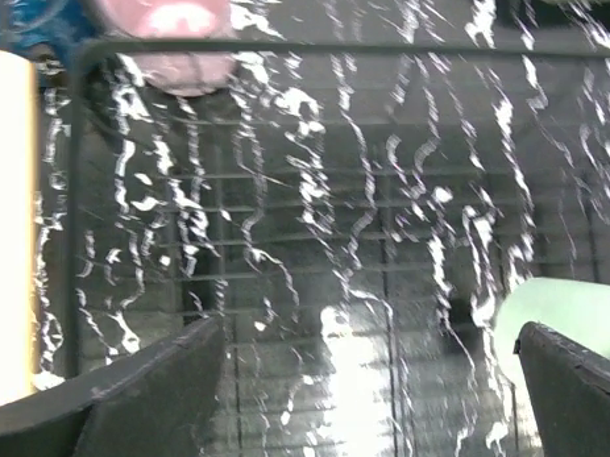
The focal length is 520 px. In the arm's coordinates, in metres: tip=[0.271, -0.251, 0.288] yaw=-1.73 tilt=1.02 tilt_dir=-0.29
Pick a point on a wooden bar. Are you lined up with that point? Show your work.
Wooden bar: at (4, 75)
Where the gripper would land if lowered straight down: (307, 338)
Offset right in the image ≈ -0.144 m
Offset up in the image ≈ 0.107 m
Image right, in the arm's axes = (cos(yaw), sin(yaw)) = (cos(-1.73), sin(-1.73)) = (-0.159, -0.987)
Image up, in the arm's axes = (-sin(yaw), cos(yaw)) = (0.987, -0.159)
Move = offset right × image right + offset up × image up = -0.144 × (-0.159, -0.987) + 0.107 × (0.987, -0.159) = (0.129, 0.125) m
Goal = tip + move = (0.271, -0.251) + (0.129, 0.125) = (0.400, -0.126) m
Length of the move = √(0.129² + 0.125²) = 0.180 m
Lined up (within 0.02 m)? 0.180 ≥ 0.02, so no
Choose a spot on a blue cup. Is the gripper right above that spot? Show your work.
Blue cup: at (49, 25)
Where the gripper would land if lowered straight down: (307, 338)
Offset right in the image ≈ -0.180 m
Offset up in the image ≈ 0.200 m
Image right, in the arm's axes = (cos(yaw), sin(yaw)) = (cos(-1.73), sin(-1.73)) = (-0.159, -0.987)
Image up, in the arm's axes = (-sin(yaw), cos(yaw)) = (0.987, -0.159)
Move = offset right × image right + offset up × image up = -0.180 × (-0.159, -0.987) + 0.200 × (0.987, -0.159) = (0.226, 0.146) m
Goal = tip + move = (0.271, -0.251) + (0.226, 0.146) = (0.497, -0.105) m
Length of the move = √(0.226² + 0.146²) = 0.269 m
Lined up (within 0.02 m)? 0.269 ≥ 0.02, so no
